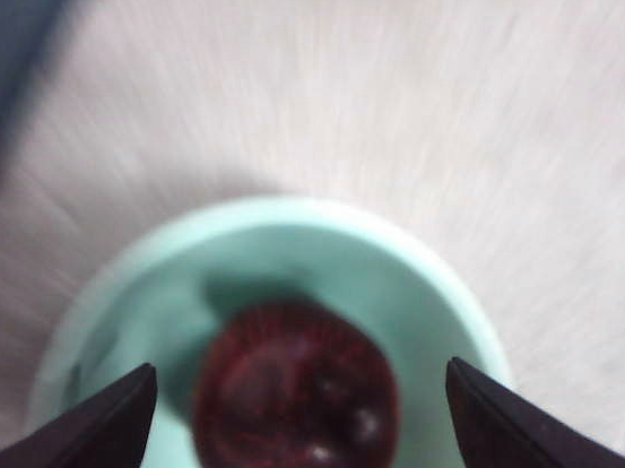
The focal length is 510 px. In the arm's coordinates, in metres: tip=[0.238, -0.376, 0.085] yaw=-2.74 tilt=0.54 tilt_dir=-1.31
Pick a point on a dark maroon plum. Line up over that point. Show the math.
Dark maroon plum: at (296, 419)
Spot straight below the gripper: (303, 371)
Offset right in the picture ≈ -0.002 m
Offset up in the picture ≈ -0.012 m
Picture right, in the arm's axes = (cos(yaw), sin(yaw)) = (cos(-2.74), sin(-2.74)) = (-0.920, -0.391)
Picture up, in the arm's axes = (-sin(yaw), cos(yaw)) = (0.391, -0.920)
Move = offset right * picture right + offset up * picture up = -0.002 * (-0.920, -0.391) + (-0.012) * (0.391, -0.920) = (-0.003, 0.012) m
Target = tip + move = (0.238, -0.376) + (-0.003, 0.012) = (0.235, -0.364) m
Distance to move = sqrt((-0.003)^2 + 0.012^2) = 0.012 m
Lined up to begin with (within 0.02 m)? 0.012 < 0.02, so yes
